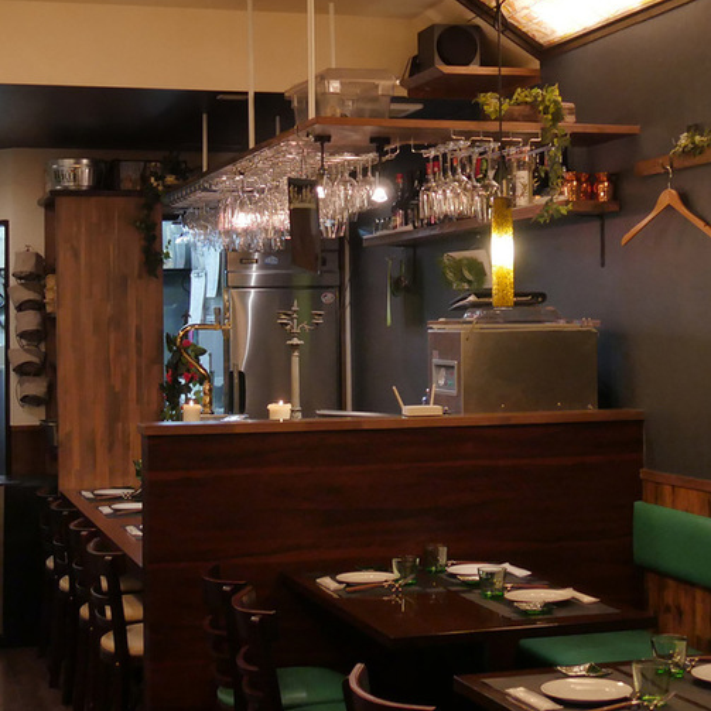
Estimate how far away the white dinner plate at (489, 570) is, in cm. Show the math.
Opposite edges: (445, 571), (531, 571)
Physical size ≈ 26.2 cm
Size in the image = 531 − 445 = 86 px
Focal length ≈ 1500 px
Depth = focal length × physical size / size in the image = 1500 × 26.2 / 86 = 457.0 cm
